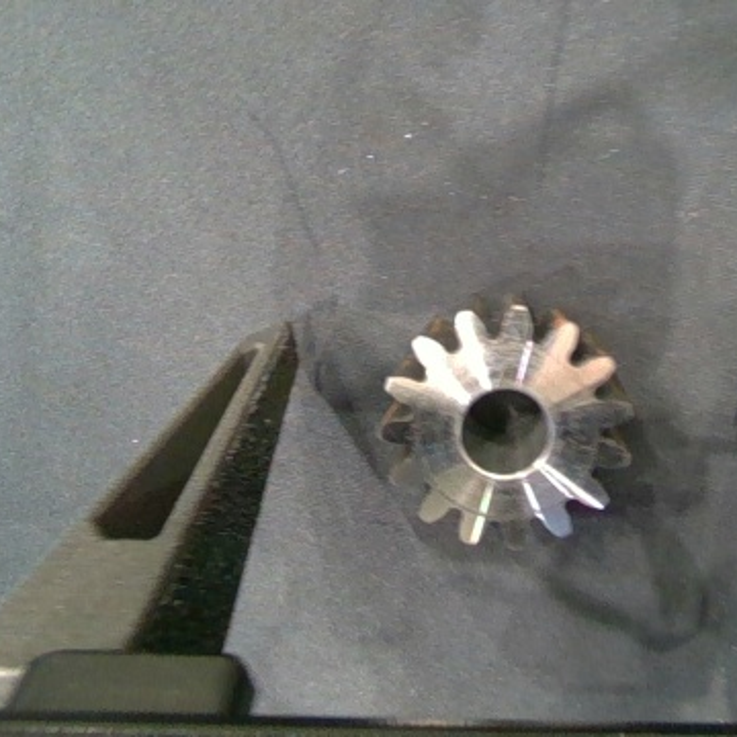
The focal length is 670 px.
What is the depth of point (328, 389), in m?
0.137
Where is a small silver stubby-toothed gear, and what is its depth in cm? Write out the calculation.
Position in the image: (512, 420)
Endpoints: (411, 451), (616, 395)
Apparent size = sqrt((616 - 411)**2 + (451 - 395)**2) = 213 px
Real size ~ 3.7 cm
Distance = focal length * real size / apparent size = 670 * 3.7 / 213 = 11.6 cm
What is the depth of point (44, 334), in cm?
13.6
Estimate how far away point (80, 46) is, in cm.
12.5
